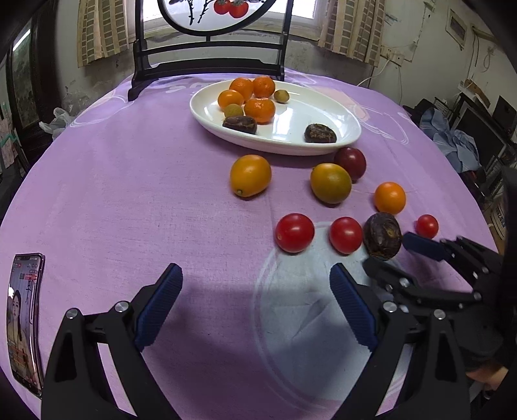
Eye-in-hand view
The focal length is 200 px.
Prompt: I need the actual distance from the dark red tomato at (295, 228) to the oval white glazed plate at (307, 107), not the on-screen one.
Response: Approx. 11 inches.

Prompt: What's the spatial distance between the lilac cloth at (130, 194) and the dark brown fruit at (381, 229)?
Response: Approx. 9 inches.

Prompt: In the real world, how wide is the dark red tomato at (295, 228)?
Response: Approx. 1 inch.

